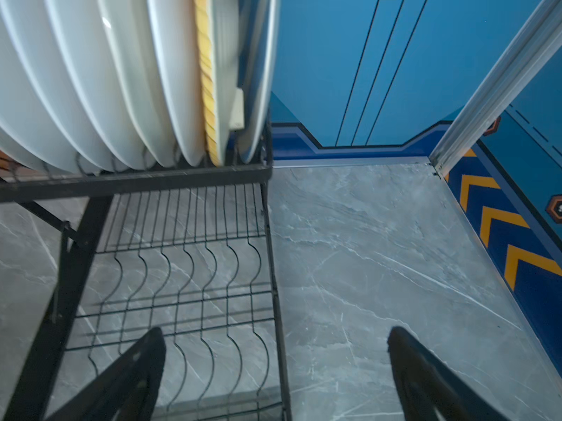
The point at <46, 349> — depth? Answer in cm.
28
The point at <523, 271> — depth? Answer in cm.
44
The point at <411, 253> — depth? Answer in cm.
44
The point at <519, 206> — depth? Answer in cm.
44
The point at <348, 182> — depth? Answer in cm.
52
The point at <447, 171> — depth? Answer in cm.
59
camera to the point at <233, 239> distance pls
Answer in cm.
43
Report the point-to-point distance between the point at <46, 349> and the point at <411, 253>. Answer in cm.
55
